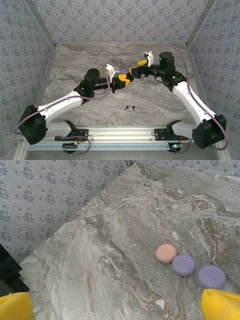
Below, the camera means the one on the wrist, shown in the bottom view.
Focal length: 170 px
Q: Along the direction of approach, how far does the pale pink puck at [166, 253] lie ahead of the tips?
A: around 11.0 inches
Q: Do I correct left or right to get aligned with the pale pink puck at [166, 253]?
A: right
